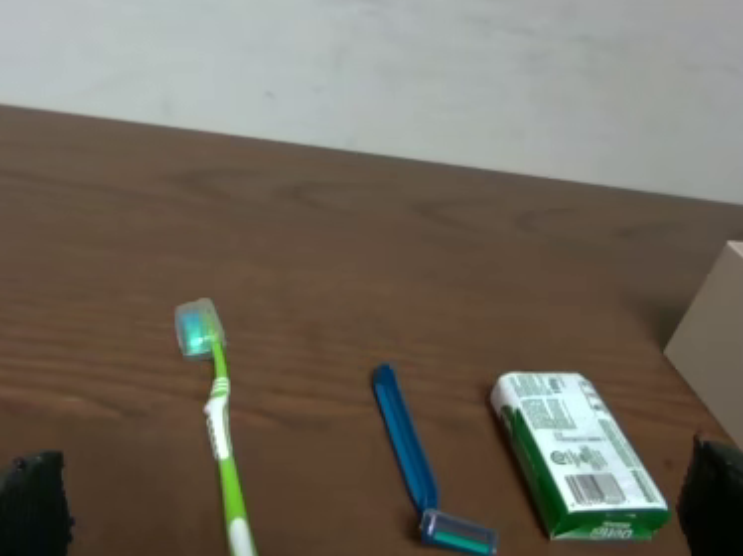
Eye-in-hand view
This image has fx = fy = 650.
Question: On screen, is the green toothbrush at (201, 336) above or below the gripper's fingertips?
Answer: above

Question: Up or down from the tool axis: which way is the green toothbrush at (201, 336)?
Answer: down

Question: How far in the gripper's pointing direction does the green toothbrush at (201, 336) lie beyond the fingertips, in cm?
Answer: approximately 21.9 cm

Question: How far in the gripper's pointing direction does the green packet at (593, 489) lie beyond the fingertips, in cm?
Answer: approximately 14.2 cm

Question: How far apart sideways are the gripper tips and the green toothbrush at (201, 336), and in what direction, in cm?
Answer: 8.6 cm left

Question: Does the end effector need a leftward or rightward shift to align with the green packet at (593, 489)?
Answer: right

